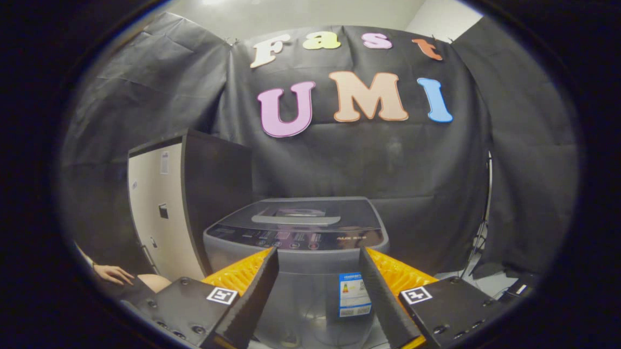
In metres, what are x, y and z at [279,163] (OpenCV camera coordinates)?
(-0.141, -0.058, 0.794)

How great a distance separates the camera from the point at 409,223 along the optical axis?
66.2cm

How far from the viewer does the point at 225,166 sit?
43.5 cm

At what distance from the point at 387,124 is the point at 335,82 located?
1.042ft

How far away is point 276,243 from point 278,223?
0.314 feet

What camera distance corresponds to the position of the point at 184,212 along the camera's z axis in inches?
10.76

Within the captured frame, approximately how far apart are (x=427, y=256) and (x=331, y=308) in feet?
2.315

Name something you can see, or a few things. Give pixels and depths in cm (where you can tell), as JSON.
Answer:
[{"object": "tall cabinet", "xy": [160, 211]}, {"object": "washing machine", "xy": [296, 238], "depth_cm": 29.0}, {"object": "sticker", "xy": [354, 294], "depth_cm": 22.8}]

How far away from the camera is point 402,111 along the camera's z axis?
0.655 metres

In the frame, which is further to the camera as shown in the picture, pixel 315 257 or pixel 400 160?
pixel 400 160

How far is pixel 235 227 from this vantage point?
1.116ft

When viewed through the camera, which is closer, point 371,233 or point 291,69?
point 371,233

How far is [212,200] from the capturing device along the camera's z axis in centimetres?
36.3

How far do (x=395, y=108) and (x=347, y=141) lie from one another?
0.921ft

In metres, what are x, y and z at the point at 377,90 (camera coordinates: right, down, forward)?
(0.285, -0.431, 0.661)

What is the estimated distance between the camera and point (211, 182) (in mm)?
365

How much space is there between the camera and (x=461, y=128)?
600 millimetres

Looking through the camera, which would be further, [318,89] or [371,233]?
[318,89]
